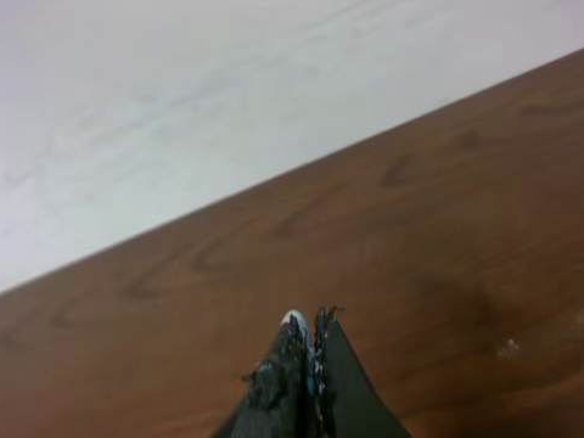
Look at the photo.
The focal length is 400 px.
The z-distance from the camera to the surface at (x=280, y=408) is 0.060 meters.
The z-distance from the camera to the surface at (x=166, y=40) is 0.402 meters.
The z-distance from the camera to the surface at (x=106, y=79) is 0.419 meters.
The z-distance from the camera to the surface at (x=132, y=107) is 0.440 meters.
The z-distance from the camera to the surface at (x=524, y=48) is 0.446 meters.
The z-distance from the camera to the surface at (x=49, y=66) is 0.404 meters.
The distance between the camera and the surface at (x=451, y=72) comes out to 0.458 meters.
